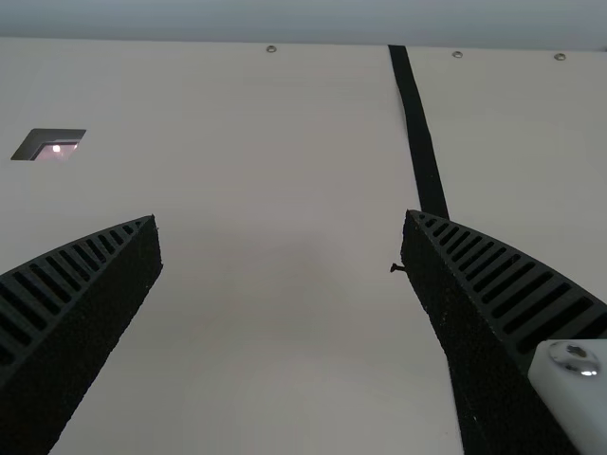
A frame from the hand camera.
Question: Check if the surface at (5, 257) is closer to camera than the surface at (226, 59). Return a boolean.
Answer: True

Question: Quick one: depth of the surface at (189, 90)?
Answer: 0.458 m.

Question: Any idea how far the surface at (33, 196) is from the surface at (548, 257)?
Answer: 0.475 m.

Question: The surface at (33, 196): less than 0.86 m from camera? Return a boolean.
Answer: True

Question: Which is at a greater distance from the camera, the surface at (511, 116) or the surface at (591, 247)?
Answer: The surface at (511, 116).

